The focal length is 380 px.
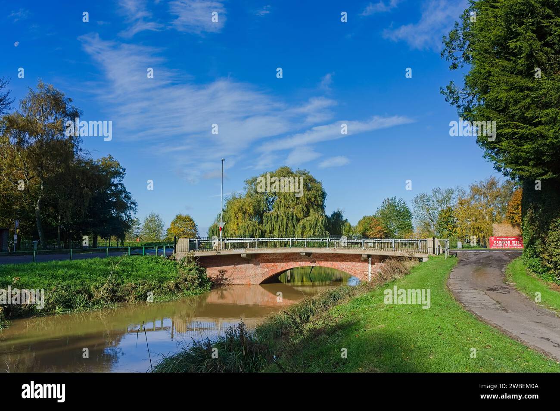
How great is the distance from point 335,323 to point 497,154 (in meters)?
11.5

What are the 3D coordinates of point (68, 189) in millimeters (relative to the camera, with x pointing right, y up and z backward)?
(-19123, 1459, -33969)

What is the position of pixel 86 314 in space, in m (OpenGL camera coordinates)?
(-9.61, -5.42, -18.67)

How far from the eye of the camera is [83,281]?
68.2ft

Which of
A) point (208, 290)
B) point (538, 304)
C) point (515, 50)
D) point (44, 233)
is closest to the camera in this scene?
point (538, 304)

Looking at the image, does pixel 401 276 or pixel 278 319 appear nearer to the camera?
pixel 278 319

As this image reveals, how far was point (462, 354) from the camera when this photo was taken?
21.7 ft

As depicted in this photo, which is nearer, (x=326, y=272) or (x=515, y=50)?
(x=515, y=50)

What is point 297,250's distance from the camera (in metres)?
28.6

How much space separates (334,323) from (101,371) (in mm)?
6578

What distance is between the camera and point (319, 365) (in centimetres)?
723

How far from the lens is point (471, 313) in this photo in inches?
407

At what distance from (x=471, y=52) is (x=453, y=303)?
13023mm

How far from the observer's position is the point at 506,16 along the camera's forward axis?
1384cm

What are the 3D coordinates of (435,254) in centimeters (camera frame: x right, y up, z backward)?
(1031, -326, -2489)

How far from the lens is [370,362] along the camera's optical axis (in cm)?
655

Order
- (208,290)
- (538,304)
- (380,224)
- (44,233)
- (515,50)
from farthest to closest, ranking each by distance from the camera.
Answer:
(380,224), (44,233), (208,290), (515,50), (538,304)

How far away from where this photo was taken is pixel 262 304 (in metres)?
23.8

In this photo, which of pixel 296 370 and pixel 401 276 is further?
pixel 401 276

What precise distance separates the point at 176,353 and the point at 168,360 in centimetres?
176

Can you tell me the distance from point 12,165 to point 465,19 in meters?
36.3

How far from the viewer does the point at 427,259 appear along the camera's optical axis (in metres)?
23.8

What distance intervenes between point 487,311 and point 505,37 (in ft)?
34.5
